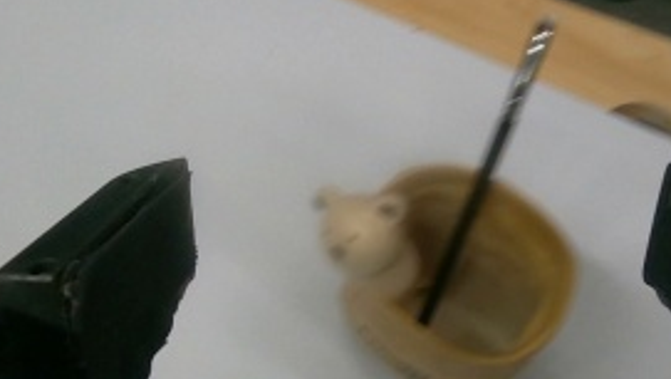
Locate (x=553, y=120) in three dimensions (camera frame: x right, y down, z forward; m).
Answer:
(0.124, -0.039, 0.298)

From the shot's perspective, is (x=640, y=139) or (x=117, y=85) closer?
(x=640, y=139)

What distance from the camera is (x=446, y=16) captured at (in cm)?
37.9

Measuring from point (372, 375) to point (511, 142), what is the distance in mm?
145

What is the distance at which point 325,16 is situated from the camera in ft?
1.187

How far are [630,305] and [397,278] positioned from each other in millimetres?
135

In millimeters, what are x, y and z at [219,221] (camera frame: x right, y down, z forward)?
(-61, 17, 288)

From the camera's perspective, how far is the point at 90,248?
0.218 ft

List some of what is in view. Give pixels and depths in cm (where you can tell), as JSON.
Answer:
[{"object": "tan cup", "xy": [461, 300], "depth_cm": 23.7}, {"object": "thin rod", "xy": [484, 174]}]

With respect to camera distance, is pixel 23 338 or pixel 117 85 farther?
pixel 117 85

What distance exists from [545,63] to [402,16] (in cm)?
10.7

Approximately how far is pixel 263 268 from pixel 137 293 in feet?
0.653

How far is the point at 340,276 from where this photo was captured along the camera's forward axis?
0.265 metres

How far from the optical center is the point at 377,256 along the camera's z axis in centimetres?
16.5

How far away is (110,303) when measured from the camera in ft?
0.225

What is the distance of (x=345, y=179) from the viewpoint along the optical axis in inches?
11.56

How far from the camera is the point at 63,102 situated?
13.58 inches

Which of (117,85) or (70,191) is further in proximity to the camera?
(117,85)
